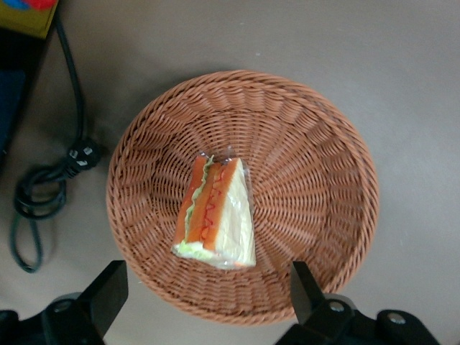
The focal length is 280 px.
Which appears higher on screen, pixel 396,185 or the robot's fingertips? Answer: Pixel 396,185
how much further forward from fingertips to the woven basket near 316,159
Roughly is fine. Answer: About 0.17 metres
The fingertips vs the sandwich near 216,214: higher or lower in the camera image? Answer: Lower
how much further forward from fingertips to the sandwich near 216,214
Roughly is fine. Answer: About 0.08 metres
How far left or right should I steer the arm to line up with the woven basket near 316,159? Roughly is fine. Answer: 0.11 metres to the right
